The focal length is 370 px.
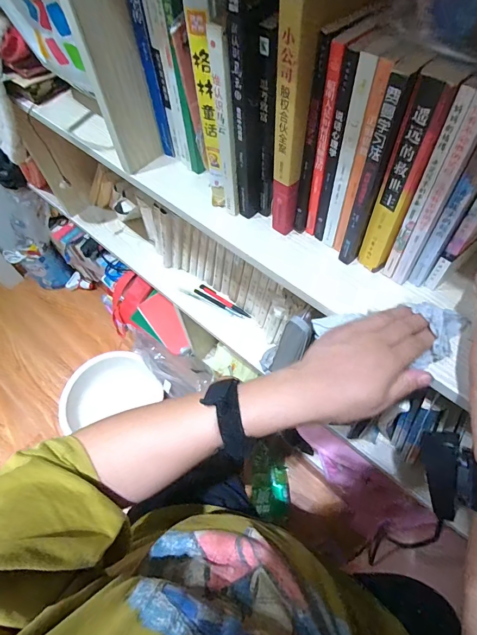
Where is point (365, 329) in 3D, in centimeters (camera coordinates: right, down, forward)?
(12.2, 1.2, 35.3)

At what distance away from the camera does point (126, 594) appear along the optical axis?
22.8 centimetres

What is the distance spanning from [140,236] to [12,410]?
0.792 metres

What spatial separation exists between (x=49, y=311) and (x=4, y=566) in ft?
4.412

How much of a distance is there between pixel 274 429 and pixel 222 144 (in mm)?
301

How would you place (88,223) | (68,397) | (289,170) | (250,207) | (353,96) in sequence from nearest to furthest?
1. (353,96)
2. (289,170)
3. (250,207)
4. (88,223)
5. (68,397)

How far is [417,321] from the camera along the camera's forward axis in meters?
0.377

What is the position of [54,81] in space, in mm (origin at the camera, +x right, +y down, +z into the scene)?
(-315, -405, 627)

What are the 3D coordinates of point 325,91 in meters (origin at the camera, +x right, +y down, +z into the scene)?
(0.075, -0.195, 0.316)

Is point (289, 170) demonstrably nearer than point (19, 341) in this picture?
Yes

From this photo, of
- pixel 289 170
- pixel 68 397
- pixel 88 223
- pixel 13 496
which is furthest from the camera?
pixel 68 397

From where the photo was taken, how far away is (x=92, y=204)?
95.1cm

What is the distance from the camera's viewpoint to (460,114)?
0.265 metres

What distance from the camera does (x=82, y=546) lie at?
9.66 inches

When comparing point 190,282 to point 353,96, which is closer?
point 353,96

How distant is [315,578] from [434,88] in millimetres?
440

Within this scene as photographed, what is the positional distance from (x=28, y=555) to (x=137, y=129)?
47.8 cm

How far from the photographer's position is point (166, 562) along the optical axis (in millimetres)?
347

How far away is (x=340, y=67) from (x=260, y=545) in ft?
1.420

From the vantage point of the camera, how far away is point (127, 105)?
459mm

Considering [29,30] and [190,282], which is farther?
[190,282]

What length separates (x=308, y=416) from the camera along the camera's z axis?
1.063ft

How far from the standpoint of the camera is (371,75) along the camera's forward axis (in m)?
0.283
